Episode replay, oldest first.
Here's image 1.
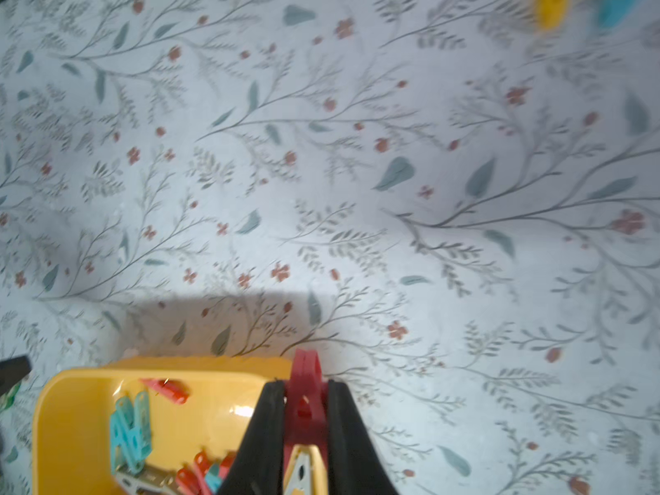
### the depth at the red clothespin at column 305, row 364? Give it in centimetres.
Its depth is about 10.1 centimeters.

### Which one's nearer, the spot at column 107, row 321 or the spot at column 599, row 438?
The spot at column 599, row 438 is closer.

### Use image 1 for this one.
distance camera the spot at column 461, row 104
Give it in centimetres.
Estimated at 21.9 centimeters.

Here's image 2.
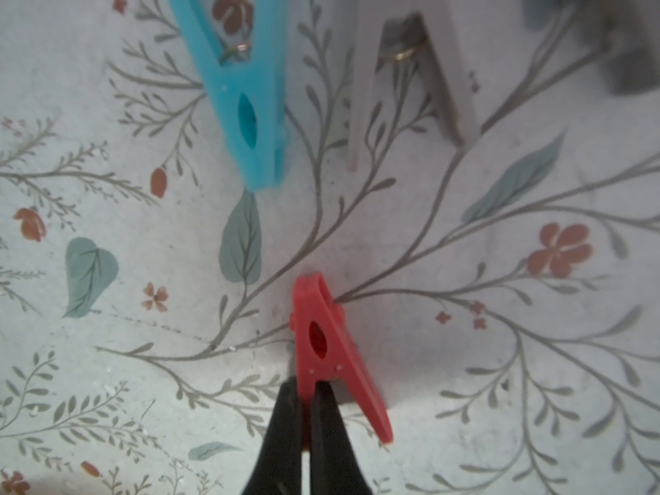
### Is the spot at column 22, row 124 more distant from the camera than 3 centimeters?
yes

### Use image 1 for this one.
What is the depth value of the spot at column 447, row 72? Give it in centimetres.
I'd estimate 22.1 centimeters.

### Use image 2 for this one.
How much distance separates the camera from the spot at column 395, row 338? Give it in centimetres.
9.2 centimeters.

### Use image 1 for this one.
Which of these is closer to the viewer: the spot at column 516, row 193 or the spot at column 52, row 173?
Should be the spot at column 516, row 193.

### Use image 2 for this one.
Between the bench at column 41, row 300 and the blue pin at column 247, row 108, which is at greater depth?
I think the bench.

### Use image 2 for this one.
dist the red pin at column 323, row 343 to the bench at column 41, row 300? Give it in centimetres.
Close to 10.8 centimeters.

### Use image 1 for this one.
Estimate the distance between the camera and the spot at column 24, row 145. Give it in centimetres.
30.5 centimeters or so.

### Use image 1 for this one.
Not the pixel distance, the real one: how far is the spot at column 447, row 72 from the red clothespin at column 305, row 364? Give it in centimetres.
Estimated: 22.7 centimeters.

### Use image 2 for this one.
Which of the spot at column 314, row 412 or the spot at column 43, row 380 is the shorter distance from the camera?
The spot at column 314, row 412 is closer.

